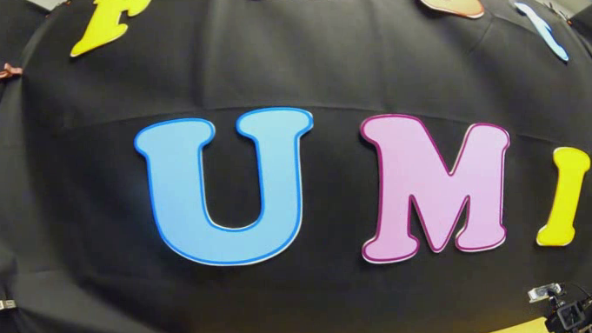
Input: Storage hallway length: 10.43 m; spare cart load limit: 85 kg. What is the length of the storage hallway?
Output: 10.43 m
Input: Estimate the true distance between the black booth wall near <286, 296> and the spot at pixel <375, 331>. (Unit: centimetres)
Output: 24.4 cm
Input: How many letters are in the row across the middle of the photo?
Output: There are three letters in the middle row.
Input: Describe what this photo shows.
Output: Large, colorful cut-out letters are mounted on a dark fabric backdrop, with a blue U, a pink M and a yellow I in a row. Parts of other colorful shapes show along the top edge. A small dark device with a cable is at the bottom right.
Input: Say whether the spot at pixel <533, 232> is located less than 120 cm from the camera that shot this.
Output: yes
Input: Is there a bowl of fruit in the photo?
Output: No, there isn't.
Input: Distance of the spot at pixel <359, 118> relative to the spot at pixel <112, 241>, in centimetres?
Output: 57.2 cm
Input: I want to know how far the black booth wall near <286, 296> is from the camera. (Unit: centimetres)
Output: 50.3 cm
